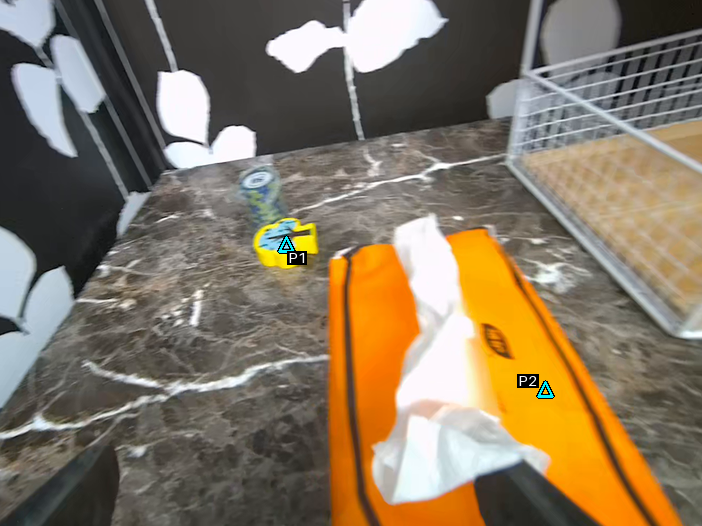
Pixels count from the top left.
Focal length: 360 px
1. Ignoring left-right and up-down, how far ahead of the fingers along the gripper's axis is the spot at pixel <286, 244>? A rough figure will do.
The spot at pixel <286, 244> is 22 cm ahead.
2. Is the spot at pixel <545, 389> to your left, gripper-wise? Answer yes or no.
no
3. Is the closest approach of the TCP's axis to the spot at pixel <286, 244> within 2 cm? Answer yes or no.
no
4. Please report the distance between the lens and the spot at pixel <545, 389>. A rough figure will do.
The depth is 12 cm.
